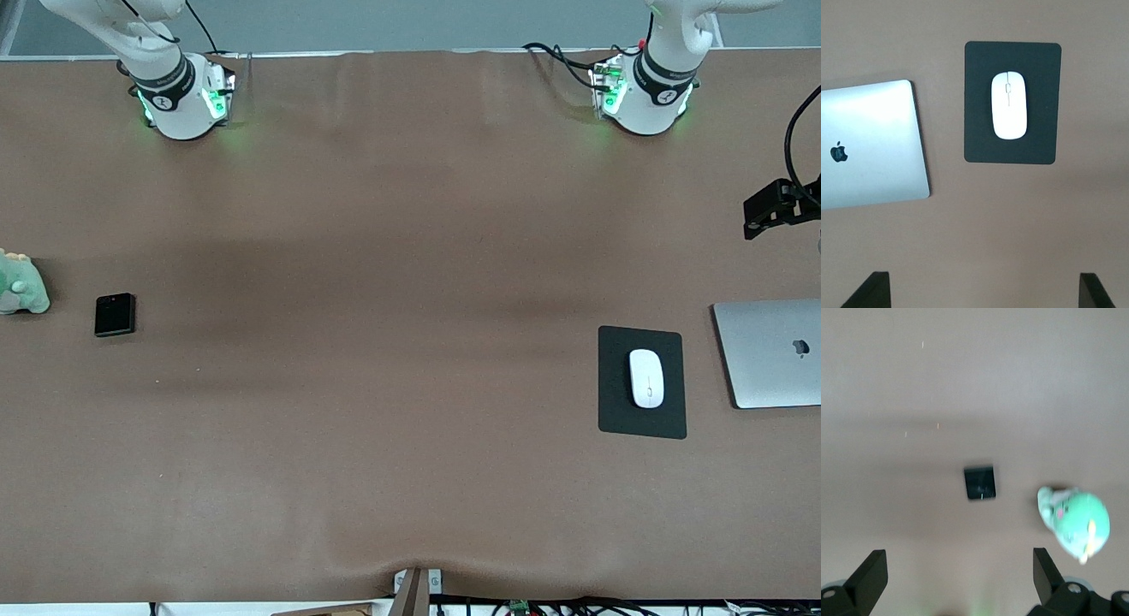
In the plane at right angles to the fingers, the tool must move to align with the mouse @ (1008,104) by 1.7 cm right and 13.4 cm up.
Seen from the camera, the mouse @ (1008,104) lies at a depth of 53.7 cm.
